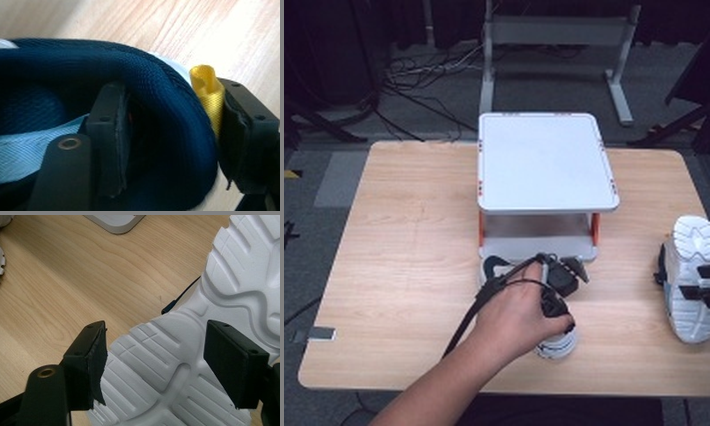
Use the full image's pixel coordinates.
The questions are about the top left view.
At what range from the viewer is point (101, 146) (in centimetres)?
7.8

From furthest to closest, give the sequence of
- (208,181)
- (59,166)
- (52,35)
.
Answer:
(52,35) > (208,181) > (59,166)

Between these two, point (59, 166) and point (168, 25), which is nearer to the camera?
point (59, 166)

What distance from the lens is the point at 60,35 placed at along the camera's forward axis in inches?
6.41

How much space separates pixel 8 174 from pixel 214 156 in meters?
0.086

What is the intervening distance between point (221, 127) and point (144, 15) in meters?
0.104

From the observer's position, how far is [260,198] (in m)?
0.183

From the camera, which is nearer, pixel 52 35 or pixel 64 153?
pixel 64 153

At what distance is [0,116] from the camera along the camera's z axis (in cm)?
12.6

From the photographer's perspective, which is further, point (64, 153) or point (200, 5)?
point (200, 5)

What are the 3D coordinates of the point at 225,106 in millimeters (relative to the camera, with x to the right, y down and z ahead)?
(31, 0, 94)

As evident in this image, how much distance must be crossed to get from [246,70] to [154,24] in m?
0.073

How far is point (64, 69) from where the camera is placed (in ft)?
0.356

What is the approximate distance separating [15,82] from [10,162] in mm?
35

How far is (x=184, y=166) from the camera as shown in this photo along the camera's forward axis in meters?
0.087

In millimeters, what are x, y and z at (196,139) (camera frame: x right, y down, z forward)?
(19, 11, 85)

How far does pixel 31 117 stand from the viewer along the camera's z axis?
0.113 meters

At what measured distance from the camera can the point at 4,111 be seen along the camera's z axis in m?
0.122

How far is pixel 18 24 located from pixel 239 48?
145mm

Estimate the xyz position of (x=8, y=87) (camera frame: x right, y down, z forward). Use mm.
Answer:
(-57, -8, 115)

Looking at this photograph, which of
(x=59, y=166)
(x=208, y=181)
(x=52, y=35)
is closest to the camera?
(x=59, y=166)

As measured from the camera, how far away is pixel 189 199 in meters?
0.089

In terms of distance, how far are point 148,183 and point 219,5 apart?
0.141m
